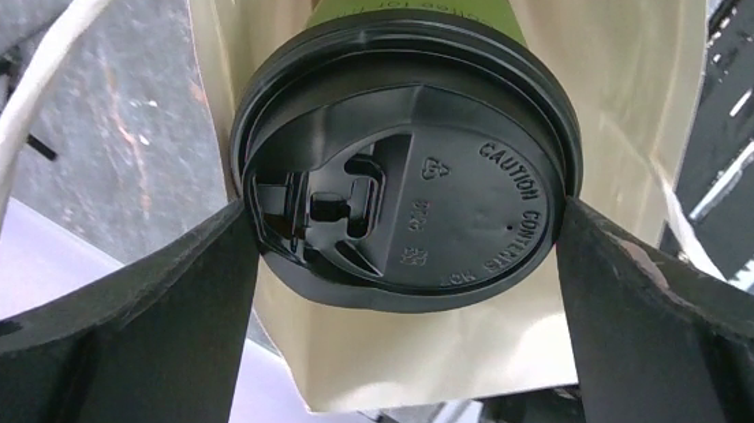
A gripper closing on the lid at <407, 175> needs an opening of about 3 inches.
